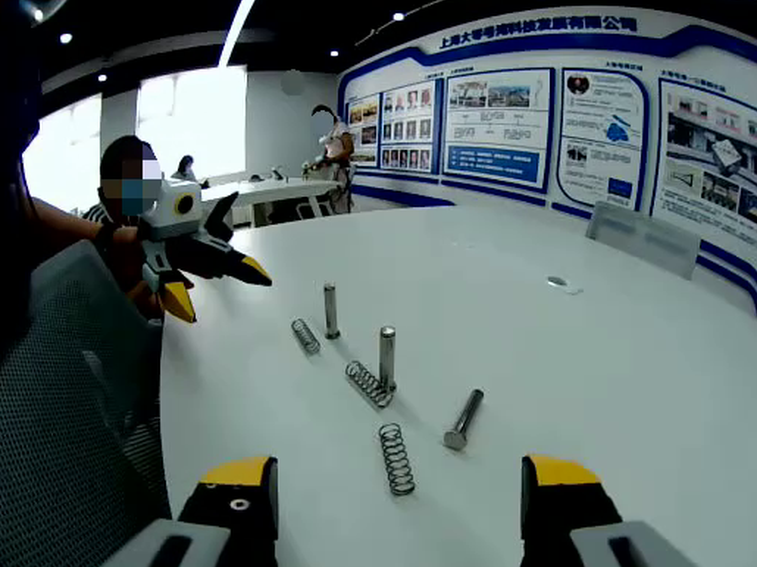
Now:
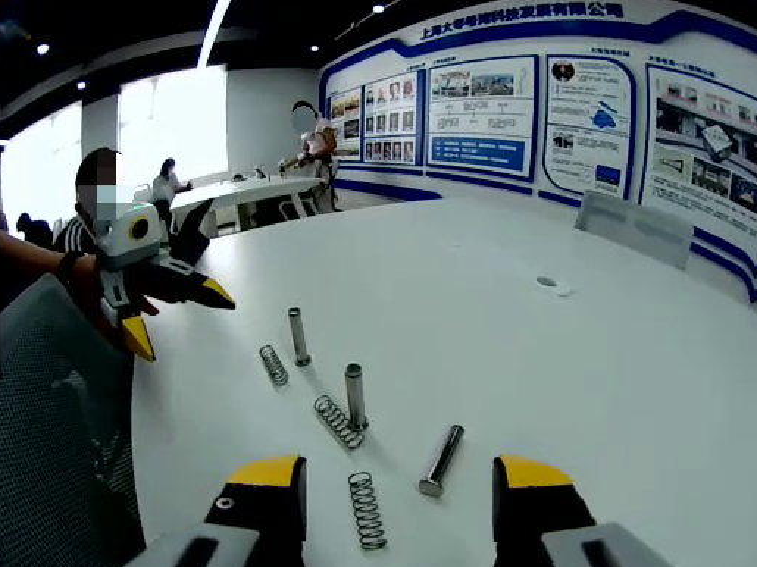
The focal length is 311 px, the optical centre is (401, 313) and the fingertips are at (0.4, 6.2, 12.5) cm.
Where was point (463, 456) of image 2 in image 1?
[483, 417]
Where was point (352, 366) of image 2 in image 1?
[385, 327]
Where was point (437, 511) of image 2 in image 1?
[460, 463]
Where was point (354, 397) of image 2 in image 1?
[385, 361]
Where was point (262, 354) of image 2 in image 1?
[294, 327]
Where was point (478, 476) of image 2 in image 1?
[497, 442]
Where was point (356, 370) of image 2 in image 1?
[390, 331]
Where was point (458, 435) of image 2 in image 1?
[478, 398]
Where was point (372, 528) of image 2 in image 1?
[401, 475]
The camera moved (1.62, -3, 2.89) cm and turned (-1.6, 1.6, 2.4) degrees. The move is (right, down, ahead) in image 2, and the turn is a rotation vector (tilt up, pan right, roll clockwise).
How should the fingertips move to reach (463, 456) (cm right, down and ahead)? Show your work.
Match in image 1: (483, 417)
Lens distortion: too large to triangulate
Depth by eye ≈ 20.4 cm
Right of the camera ≈ 4.5 cm
Down from the camera ≈ 10.3 cm
Offset = (right, down, depth) - fingertips = (4.5, 10.3, 20.4) - (0.4, 6.2, 12.5) = (4.1, 4.1, 7.9) cm
Between the fingers? no
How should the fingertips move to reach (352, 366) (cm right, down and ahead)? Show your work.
Match in image 1: (385, 327)
Lens distortion: small
Without the rotation = (385, 327) rotated by (1.6, -1.6, -2.4) degrees = (377, 319)
Disparity in y = 319 - 366 = -47 px
Pixels from centre = 319 - 313 = 6 px
Depth = (focal length × move down - pixels from centre × move ahead) / disparity = (311 × (-3) - 6 × 2.89) / (-47) = (-933 - 17.34) / (-47) = -950.34 / (-47) = 20.2 cm
Right of the camera = (x - centre x) × depth / focal length = (352 - 401) × 20.2 / 311 = -3.2 cm
Down from the camera = (y - centre y) × depth / focal length = (366 - 313) × 20.2 / 311 = 3.4 cm
Offset = (right, down, depth) - fingertips = (-3.2, 3.4, 20.2) - (0.4, 6.2, 12.5) = (-3.6, -2.8, 7.7) cm
Between the fingers? no
